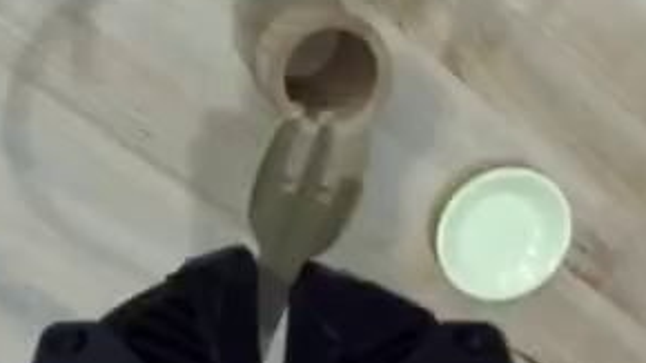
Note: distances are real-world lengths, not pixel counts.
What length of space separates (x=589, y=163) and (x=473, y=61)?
9.5 centimetres

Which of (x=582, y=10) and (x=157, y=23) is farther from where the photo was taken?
(x=582, y=10)

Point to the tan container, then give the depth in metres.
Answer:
(319, 56), 0.402 metres

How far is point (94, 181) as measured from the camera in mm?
427

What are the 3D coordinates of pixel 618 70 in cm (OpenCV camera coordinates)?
(16.3, -6.2, 46.9)

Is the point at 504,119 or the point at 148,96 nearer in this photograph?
the point at 148,96

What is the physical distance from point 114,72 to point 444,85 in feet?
0.58

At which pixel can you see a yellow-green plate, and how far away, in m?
(504, 232), 0.477 m

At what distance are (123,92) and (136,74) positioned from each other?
0.01m

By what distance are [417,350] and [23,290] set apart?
0.34 meters

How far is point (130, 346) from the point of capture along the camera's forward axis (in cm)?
14.6

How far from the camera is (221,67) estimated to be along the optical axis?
42.4 centimetres

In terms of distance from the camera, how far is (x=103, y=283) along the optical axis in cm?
44.4

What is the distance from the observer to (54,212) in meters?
0.43

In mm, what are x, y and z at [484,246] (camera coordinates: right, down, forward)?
(92, 38, 476)

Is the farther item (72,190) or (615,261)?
(615,261)

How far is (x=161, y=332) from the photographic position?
0.15 m

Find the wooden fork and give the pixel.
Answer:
(290, 210)

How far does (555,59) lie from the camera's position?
0.46m

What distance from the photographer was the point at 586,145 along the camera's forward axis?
479 mm
